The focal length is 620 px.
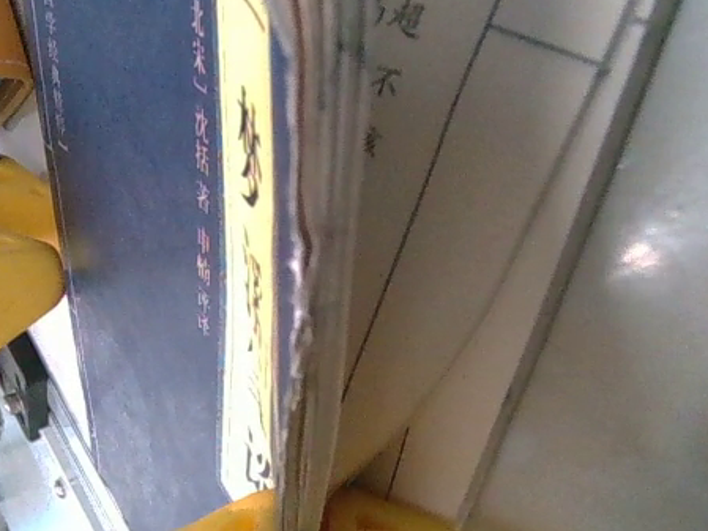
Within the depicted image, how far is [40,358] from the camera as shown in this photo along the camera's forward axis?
0.887 feet

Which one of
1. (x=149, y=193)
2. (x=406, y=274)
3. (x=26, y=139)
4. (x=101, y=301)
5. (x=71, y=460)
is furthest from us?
(x=71, y=460)

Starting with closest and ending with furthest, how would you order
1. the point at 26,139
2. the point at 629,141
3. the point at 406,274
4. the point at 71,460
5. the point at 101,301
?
the point at 629,141
the point at 406,274
the point at 101,301
the point at 26,139
the point at 71,460

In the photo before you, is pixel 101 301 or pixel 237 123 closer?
pixel 237 123

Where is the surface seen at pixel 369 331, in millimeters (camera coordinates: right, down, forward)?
(2, 9, 85)

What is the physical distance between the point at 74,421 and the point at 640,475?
0.25 meters

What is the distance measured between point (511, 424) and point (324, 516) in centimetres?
2.7

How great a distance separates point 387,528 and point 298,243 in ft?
0.14

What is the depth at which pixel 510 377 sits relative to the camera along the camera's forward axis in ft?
0.24

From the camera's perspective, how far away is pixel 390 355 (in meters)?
0.08

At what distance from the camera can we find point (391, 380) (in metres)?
0.08

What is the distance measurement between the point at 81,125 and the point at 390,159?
73mm

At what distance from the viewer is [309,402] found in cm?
6.6

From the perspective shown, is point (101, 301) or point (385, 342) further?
point (101, 301)

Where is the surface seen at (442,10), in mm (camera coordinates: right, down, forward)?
(9, -26, 66)

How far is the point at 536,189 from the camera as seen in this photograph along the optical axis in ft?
0.21

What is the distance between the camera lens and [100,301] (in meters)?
0.14

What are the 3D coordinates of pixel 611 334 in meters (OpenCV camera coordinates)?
(0.025, 0.007, 0.063)

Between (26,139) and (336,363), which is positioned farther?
(26,139)

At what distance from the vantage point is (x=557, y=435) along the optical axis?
71 mm

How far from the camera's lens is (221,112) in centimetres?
7.6

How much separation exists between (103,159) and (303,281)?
0.234 feet
